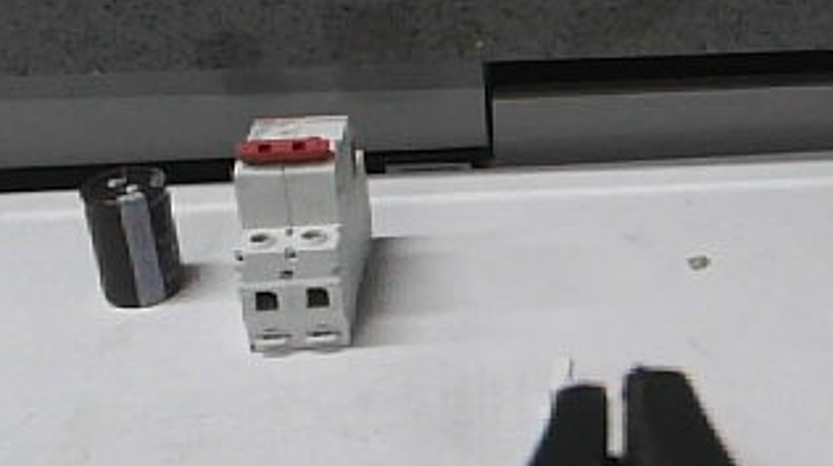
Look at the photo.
[request] Guess the length of the small dark cylinder at (127, 201). In centimeters, please.
[reply] The actual length of the small dark cylinder at (127, 201) is close to 5.1 centimeters.
